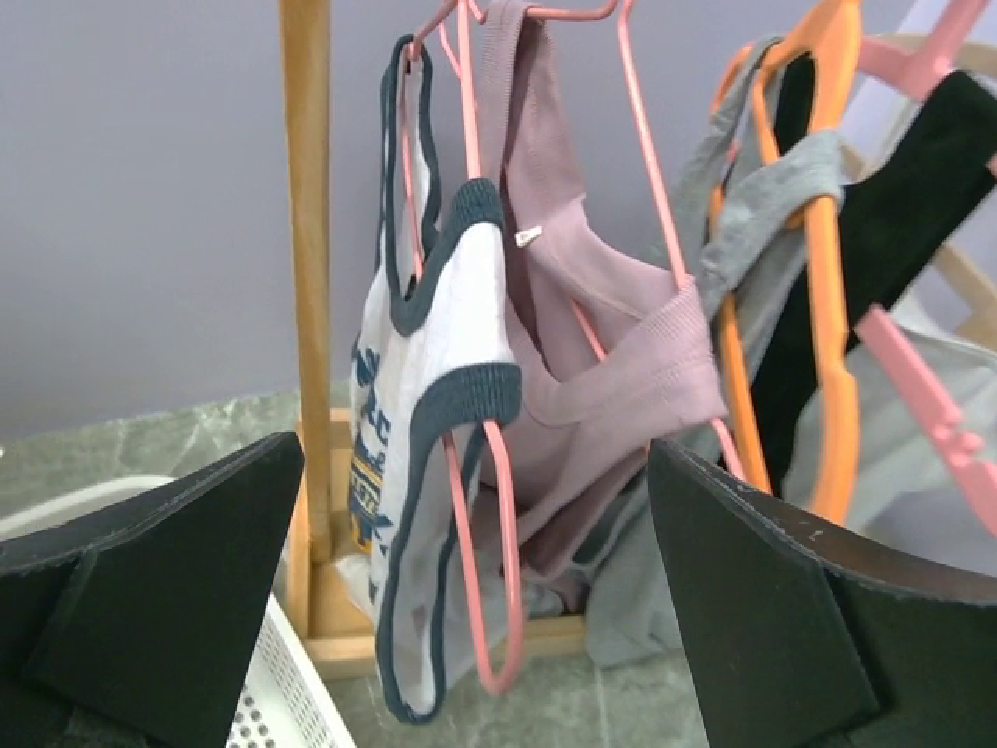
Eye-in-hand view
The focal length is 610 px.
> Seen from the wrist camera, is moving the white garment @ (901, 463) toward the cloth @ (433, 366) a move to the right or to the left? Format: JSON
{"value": "left"}
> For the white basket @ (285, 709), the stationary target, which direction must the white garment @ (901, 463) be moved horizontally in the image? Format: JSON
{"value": "left"}
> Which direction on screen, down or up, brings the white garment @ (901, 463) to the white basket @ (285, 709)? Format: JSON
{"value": "down"}
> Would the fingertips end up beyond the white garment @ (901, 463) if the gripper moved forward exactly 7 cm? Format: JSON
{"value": false}
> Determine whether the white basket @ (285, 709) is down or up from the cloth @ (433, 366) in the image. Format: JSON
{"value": "down"}
